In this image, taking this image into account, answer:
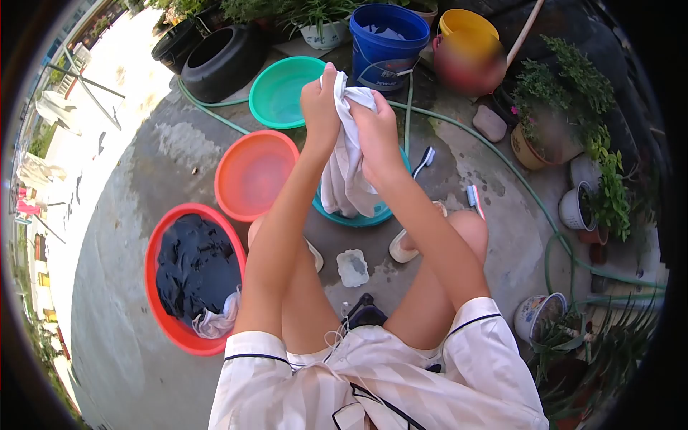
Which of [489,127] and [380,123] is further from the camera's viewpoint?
[489,127]

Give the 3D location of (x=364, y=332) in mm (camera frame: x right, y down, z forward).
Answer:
(58, 275, 453)

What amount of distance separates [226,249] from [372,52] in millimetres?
884

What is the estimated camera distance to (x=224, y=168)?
0.77 metres

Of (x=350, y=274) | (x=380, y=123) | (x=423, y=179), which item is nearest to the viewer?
(x=380, y=123)

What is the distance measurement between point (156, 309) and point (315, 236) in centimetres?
80.5

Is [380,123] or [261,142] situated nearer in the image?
[380,123]

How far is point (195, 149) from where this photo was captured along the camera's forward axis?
3.181 ft

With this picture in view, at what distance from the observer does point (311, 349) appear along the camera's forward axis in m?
0.39

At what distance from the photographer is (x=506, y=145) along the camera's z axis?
811 millimetres

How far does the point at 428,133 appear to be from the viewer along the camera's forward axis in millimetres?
885

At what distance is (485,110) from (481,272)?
980 mm

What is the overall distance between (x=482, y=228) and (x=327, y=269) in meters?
0.57

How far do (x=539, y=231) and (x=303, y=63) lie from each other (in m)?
1.32

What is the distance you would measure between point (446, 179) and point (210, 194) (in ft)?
3.41

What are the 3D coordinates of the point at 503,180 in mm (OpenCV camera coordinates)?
(737, -147, 786)

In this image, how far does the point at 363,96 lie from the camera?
22.5 cm

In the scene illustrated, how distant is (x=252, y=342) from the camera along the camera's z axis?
19.9 cm

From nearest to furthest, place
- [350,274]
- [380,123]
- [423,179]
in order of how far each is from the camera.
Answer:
[380,123] < [350,274] < [423,179]

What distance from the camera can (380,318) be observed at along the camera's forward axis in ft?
1.71

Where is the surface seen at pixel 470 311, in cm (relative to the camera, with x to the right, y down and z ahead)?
(17.4, 13.1, 23.3)

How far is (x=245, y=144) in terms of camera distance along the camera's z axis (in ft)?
2.54
